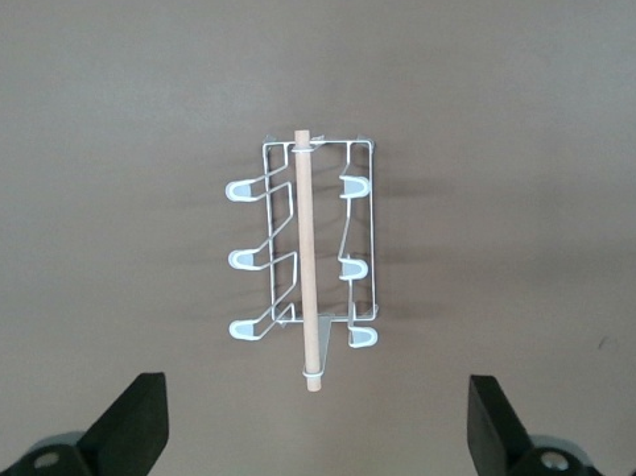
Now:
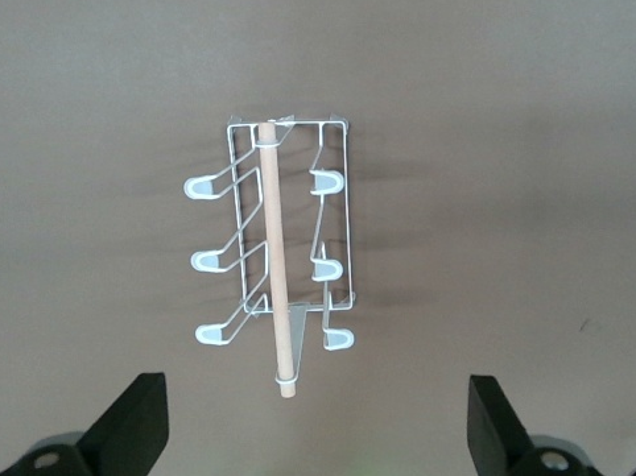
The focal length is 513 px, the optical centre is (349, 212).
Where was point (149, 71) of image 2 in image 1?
[195, 95]
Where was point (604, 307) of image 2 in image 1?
[621, 325]
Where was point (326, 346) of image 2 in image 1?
[351, 343]
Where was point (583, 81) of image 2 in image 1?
[593, 105]
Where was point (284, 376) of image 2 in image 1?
[311, 369]
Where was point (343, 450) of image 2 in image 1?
[364, 465]
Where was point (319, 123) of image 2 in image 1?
[347, 142]
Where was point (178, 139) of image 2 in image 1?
[218, 156]
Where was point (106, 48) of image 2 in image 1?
[157, 74]
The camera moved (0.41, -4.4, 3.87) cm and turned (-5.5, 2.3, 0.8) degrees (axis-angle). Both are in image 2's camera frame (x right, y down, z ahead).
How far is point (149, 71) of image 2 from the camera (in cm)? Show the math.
In image 1: (195, 95)
Lens distortion: small
Without the rotation = (195, 95) rotated by (5.5, -2.3, -0.8) degrees = (166, 42)
Disparity in y = 42 - 71 = -29 px
Pixels from centre = 42 - 212 = -170 px
Depth = (focal length × move down - pixels from centre × move ahead) / disparity = (513 × (-4.4) - (-170) × 3.87) / (-29) = (-2257.2 - (-657.9)) / (-29) = -1599.3 / (-29) = 55.1 cm
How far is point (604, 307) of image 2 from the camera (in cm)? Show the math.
In image 1: (621, 325)
Lens distortion: small
Without the rotation = (621, 325) rotated by (5.5, -2.3, -0.8) degrees = (592, 269)
Disparity in y = 269 - 307 = -38 px
Pixels from centre = 269 - 212 = 57 px
Depth = (focal length × move down - pixels from centre × move ahead) / disparity = (513 × (-4.4) - 57 × 3.87) / (-38) = (-2257.2 - 220.59) / (-38) = -2477.79 / (-38) = 65.2 cm
